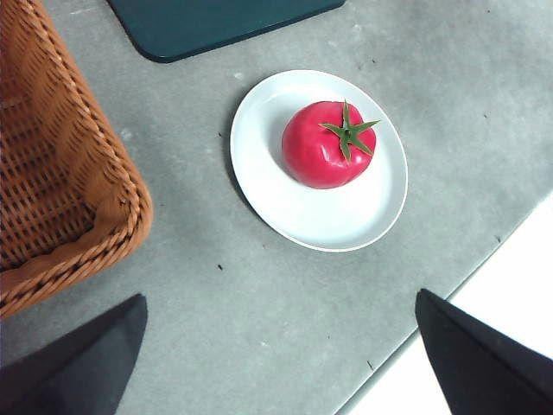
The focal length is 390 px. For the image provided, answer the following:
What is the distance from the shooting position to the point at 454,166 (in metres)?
0.461

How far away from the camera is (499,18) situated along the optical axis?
0.580m

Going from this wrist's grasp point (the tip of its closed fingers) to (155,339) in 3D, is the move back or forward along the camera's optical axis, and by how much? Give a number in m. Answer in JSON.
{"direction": "forward", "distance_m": 0.174}

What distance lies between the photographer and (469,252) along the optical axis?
43.0 centimetres

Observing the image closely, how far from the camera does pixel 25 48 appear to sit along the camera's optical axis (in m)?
0.279

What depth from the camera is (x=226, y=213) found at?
345 mm

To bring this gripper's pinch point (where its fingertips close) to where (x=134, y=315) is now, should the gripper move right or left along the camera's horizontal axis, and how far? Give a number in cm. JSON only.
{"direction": "left", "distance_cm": 4.4}

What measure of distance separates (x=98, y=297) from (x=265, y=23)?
31.0 centimetres

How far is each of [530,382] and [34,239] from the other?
30.5 centimetres

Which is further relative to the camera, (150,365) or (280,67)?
(280,67)

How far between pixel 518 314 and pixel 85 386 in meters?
0.458

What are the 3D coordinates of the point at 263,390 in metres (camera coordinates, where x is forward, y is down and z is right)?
(0.314, 0.145, -0.015)

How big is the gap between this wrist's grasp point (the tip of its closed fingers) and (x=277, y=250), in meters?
0.229

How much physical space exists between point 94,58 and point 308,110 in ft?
0.624

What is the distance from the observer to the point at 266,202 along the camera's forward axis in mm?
357

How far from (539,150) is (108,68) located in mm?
527

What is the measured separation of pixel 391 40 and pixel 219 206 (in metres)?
0.312

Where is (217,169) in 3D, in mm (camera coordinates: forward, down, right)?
(354, -34, -59)

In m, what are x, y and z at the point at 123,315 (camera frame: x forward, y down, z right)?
(0.106, 0.029, -0.043)

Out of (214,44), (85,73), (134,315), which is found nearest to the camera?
(134,315)

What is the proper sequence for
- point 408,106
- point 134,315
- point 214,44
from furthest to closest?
point 408,106 → point 214,44 → point 134,315

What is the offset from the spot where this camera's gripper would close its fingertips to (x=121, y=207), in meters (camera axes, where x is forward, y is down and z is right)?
(0.139, -0.030, -0.109)

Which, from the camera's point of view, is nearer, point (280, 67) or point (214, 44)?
point (214, 44)

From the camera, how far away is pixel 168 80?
36.1 cm

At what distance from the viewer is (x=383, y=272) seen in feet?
1.261

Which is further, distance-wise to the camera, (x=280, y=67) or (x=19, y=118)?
(x=280, y=67)

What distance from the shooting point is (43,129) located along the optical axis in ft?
0.976
